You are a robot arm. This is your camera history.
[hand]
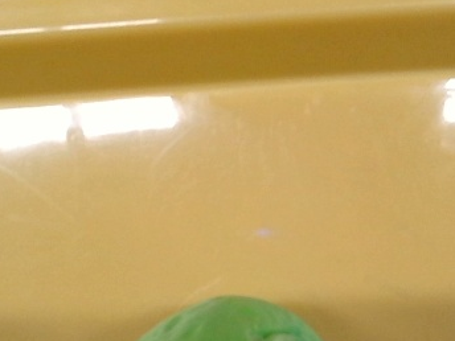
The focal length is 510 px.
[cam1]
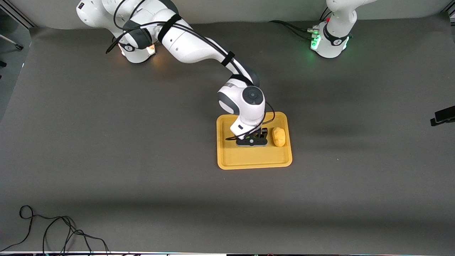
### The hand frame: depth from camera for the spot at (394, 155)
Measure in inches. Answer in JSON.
{"estimate_in": 7.0}

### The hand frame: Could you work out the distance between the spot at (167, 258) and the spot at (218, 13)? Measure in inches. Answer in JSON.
{"estimate_in": 3.3}

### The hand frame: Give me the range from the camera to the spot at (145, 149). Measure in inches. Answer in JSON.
{"estimate_in": 7.3}

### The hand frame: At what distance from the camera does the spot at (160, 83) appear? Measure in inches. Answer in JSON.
{"estimate_in": 7.3}

